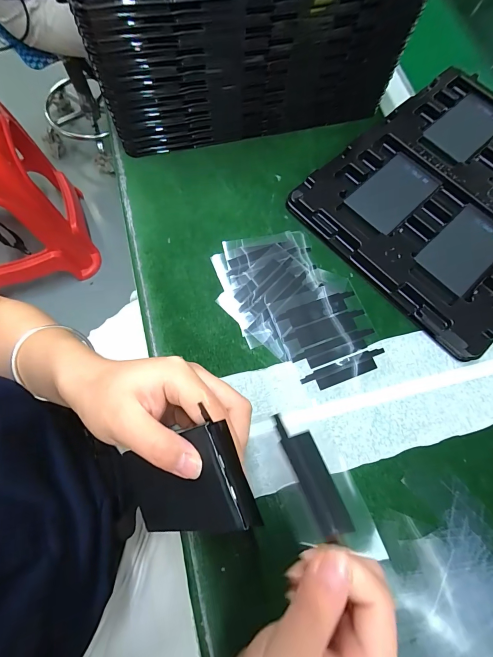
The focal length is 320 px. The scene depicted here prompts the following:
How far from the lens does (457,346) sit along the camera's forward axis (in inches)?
10.35

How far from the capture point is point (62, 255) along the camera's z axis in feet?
3.185

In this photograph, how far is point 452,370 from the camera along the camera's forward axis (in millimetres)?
270

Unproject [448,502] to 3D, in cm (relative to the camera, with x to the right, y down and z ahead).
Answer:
(15.2, 13.1, 23.8)

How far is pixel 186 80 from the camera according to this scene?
0.264 m

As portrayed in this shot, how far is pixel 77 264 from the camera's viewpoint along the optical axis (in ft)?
3.368

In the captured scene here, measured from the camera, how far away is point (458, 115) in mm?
341

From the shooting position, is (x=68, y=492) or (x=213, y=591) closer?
(x=213, y=591)

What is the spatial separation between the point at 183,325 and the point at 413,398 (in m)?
0.202

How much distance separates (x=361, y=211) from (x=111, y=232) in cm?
138.7

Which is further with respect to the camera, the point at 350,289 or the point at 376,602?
the point at 350,289

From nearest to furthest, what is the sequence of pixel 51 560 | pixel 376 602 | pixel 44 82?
pixel 376 602, pixel 51 560, pixel 44 82

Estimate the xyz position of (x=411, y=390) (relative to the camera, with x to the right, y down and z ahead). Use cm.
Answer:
(13.8, 5.2, 26.4)

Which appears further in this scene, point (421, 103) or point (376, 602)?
point (421, 103)

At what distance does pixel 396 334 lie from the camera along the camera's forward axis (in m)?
0.278

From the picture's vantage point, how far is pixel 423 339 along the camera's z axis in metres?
0.279

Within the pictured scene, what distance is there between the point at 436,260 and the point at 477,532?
218 millimetres

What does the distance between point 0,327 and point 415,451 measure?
0.363m

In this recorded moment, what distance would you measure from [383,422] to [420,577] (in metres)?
0.105

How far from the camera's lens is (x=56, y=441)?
0.286 metres

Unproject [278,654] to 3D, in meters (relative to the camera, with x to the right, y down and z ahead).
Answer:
(0.014, 0.144, 0.139)

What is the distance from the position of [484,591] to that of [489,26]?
4.659 feet

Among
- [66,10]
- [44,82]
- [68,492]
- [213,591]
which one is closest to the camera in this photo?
[213,591]
